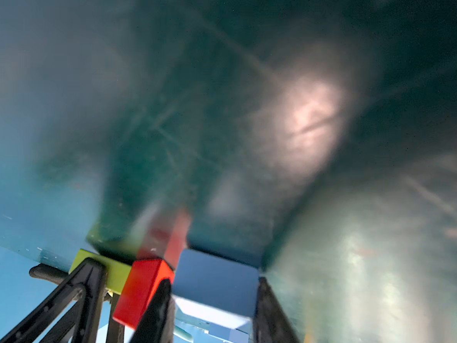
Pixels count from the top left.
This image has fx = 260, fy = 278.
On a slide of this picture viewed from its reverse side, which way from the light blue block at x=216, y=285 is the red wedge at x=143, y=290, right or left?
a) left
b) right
b)
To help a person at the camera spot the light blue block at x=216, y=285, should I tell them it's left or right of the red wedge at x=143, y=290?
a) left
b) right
b)
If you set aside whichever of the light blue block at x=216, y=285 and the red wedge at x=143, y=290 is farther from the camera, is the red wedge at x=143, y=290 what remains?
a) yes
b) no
b)
